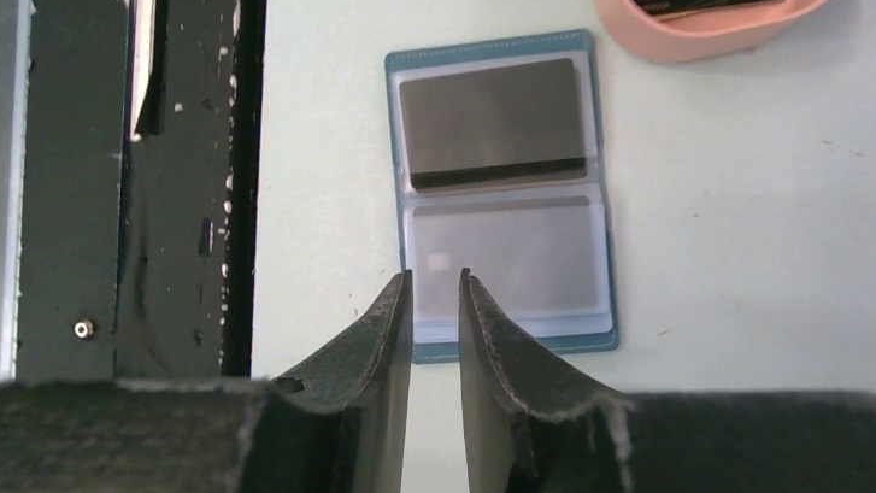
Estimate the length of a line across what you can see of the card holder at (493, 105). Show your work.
Actual size ≈ 10.2 cm
Opposite edges: (397, 206), (604, 189)
Size in pixels = √((604 − 397)² + (206 − 189)²) = 208 px
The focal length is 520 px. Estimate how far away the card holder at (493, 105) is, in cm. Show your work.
Distance from the camera = focal length × actual size ÷ size in pixels = 520 × 10.2 ÷ 208 = 25.5 cm
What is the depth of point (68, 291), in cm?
27.6
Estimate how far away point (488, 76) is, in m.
0.26
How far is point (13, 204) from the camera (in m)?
0.28
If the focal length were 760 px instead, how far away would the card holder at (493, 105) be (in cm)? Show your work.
Distance from the camera = focal length × actual size ÷ size in pixels = 760 × 10.2 ÷ 208 = 37.3 cm
